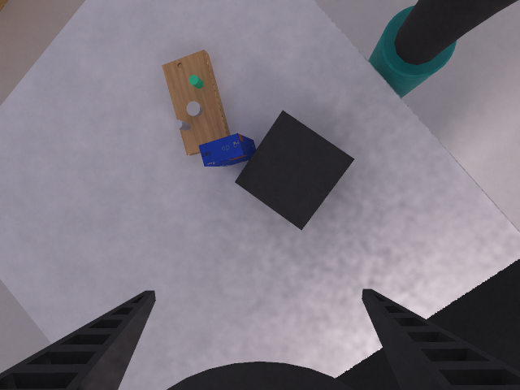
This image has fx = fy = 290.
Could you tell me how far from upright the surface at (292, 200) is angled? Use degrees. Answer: 90
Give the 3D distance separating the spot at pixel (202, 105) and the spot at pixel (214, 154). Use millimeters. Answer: 117
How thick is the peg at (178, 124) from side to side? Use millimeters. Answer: 12
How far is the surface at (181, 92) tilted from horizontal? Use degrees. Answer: 0
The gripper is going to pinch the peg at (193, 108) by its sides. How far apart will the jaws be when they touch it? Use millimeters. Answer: 21
